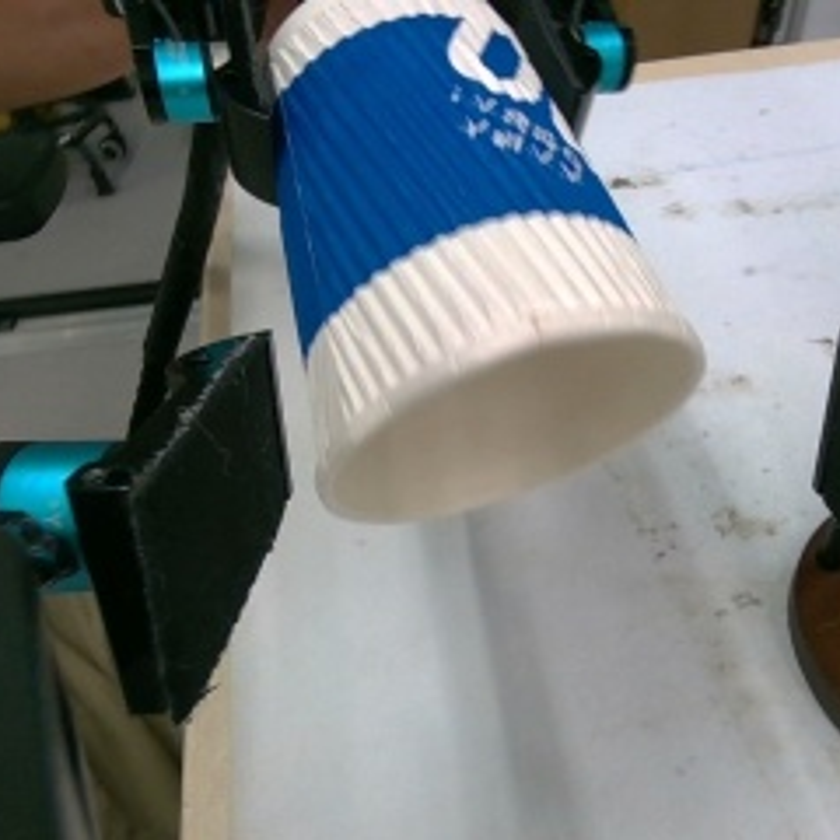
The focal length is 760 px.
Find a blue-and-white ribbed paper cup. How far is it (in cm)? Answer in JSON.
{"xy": [502, 344], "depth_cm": 10.3}
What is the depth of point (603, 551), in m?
0.260
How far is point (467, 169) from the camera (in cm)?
12.0
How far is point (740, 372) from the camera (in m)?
0.324
